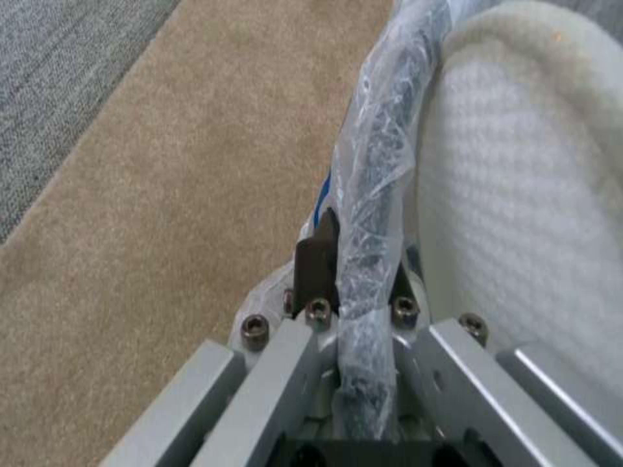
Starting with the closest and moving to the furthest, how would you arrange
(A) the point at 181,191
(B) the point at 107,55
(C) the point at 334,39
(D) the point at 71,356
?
(D) the point at 71,356 → (A) the point at 181,191 → (B) the point at 107,55 → (C) the point at 334,39

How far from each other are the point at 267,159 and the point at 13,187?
28.8cm

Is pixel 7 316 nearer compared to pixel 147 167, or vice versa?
pixel 7 316

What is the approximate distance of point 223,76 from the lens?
18.55 inches

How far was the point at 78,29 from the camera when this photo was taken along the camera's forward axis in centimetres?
45.1

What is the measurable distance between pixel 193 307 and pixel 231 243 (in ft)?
0.23

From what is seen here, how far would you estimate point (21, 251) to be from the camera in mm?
317

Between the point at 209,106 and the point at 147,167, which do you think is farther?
the point at 209,106

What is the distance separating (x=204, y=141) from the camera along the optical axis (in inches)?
16.54

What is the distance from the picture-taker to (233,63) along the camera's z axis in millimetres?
487

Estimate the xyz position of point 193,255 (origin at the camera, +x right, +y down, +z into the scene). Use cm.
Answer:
(-13.5, 1.7, 35.8)

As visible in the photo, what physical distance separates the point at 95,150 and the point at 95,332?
174mm

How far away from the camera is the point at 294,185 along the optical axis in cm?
42.7

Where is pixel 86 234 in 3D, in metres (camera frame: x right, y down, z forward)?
(-0.246, -0.001, 0.338)

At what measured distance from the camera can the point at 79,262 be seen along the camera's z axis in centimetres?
32.6

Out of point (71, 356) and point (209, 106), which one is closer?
point (71, 356)

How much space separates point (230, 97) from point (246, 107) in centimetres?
2.7

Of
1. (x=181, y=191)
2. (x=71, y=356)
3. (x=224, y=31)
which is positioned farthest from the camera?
(x=224, y=31)

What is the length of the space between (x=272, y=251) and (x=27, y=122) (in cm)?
32.3

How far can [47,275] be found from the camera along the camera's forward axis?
31.4cm

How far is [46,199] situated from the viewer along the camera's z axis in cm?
34.3

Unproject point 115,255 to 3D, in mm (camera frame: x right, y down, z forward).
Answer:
(-213, 16, 337)

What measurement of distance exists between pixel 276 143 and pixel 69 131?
260 millimetres
